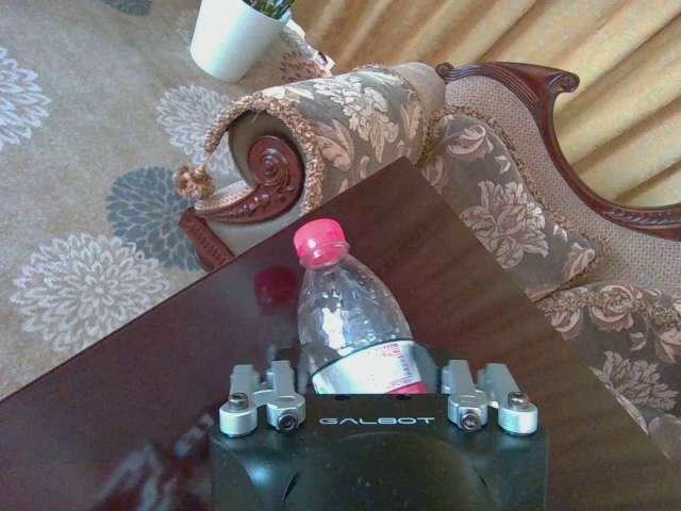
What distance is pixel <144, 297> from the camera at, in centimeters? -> around 106.6 centimeters
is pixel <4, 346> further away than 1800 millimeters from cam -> no
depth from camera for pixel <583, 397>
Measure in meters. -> around 0.439 meters
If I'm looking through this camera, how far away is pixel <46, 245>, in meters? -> around 0.996 meters
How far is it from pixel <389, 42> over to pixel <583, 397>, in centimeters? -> around 203.0 centimeters
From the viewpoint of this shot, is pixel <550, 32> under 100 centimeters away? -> no
